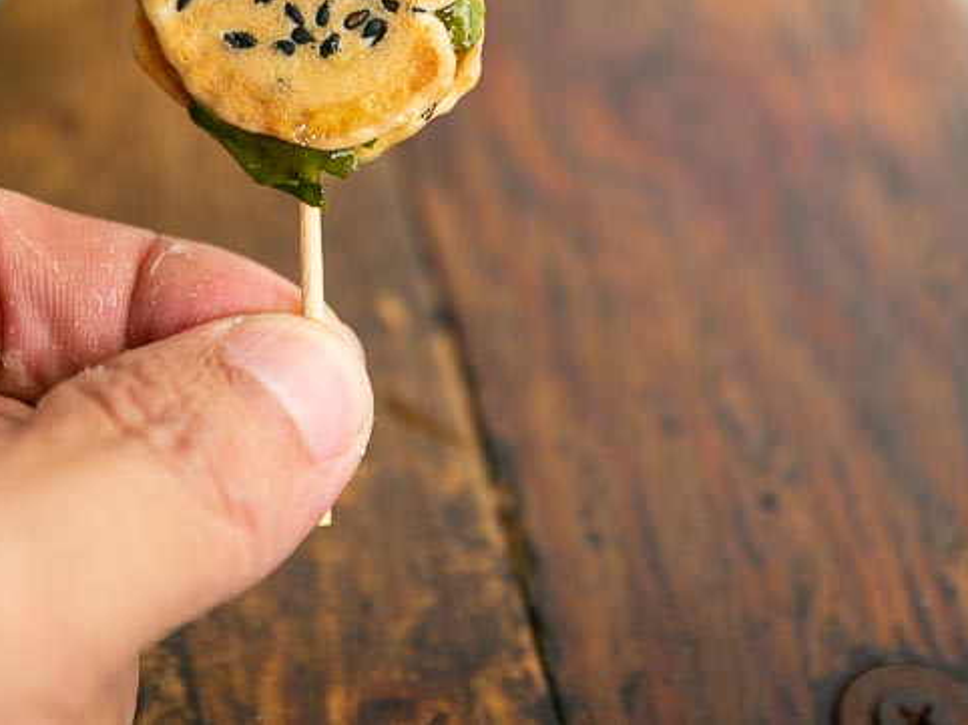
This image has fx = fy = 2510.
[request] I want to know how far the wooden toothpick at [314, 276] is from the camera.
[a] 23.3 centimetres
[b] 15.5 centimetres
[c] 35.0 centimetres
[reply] [a] 23.3 centimetres
